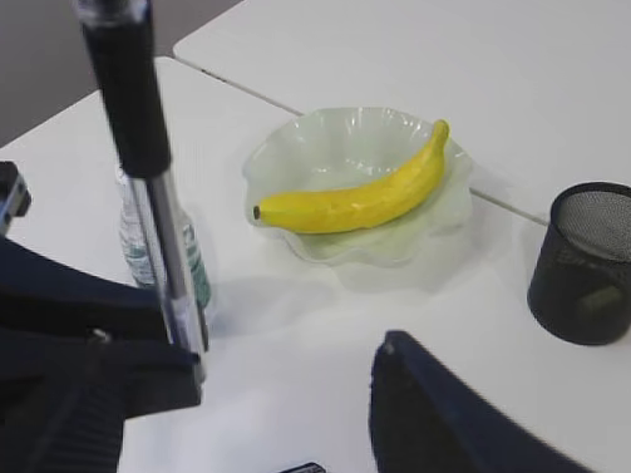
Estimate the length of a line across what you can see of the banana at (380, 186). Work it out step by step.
Real size ≈ 16.8 cm
Edges: (283, 229), (444, 158)
Size in the image = √((444 − 283)² + (229 − 158)²) = 176 px
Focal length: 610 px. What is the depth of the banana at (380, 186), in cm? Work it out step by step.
Distance = focal length × real size / size in the image = 610 × 16.8 / 176 = 58.2 cm
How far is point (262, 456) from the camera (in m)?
0.468
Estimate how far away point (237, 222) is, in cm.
64.8
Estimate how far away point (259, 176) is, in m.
0.624
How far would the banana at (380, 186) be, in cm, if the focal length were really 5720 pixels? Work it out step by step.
Distance = focal length × real size / size in the image = 5720 × 16.8 / 176 = 546.0 cm
